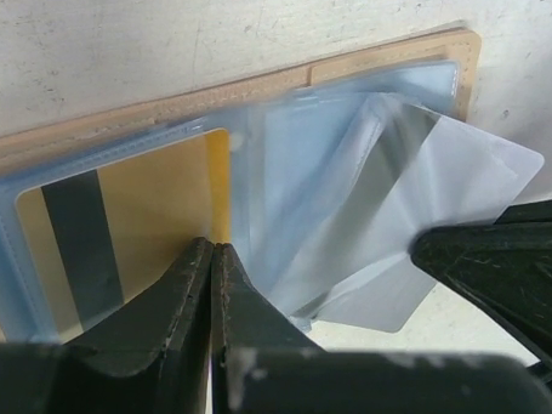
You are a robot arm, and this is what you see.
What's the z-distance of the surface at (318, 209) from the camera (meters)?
0.166 meters.

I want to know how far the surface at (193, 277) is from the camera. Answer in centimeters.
10.9 centimeters.

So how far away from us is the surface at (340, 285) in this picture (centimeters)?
18.5 centimeters.

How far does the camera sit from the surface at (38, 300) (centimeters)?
13.2 centimeters.

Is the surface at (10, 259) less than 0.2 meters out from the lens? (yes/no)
Yes.

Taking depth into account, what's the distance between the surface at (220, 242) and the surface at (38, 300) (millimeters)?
52 millimeters.

